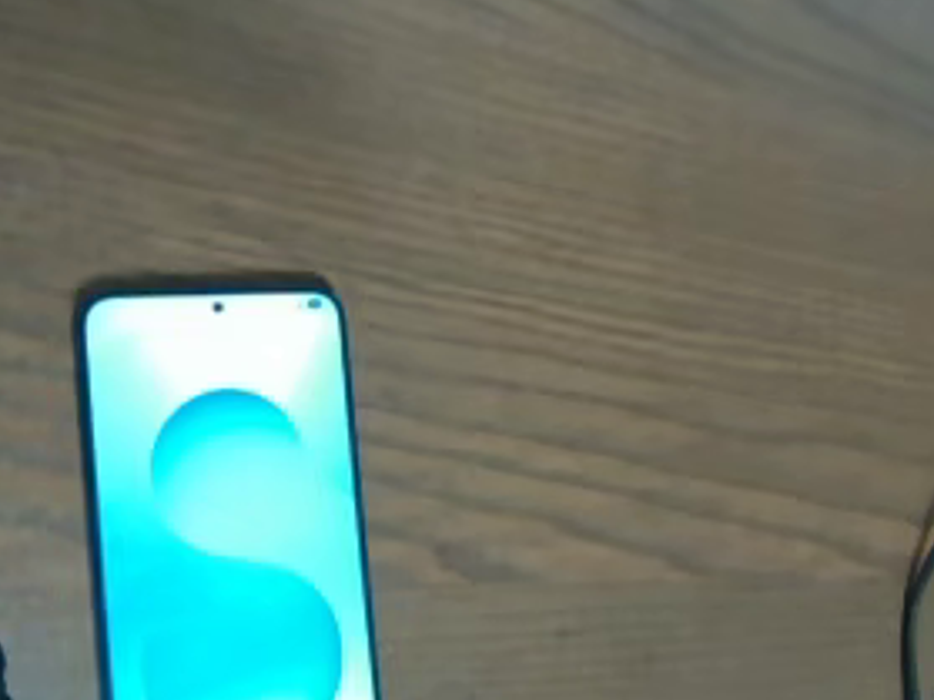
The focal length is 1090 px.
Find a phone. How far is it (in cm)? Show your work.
Position in the image: (212, 356)
Opposite edges: (94, 594), (367, 568)
Span in pixels = sqrt((367 - 94)^2 + (594 - 568)^2) = 274 px
Actual span: about 7.5 cm
Depth = focal length * actual span / span in pixels = 1090 * 7.5 / 274 = 29.8 cm
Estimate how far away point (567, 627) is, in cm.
35.6
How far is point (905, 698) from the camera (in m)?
0.434
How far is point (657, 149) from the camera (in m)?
0.402
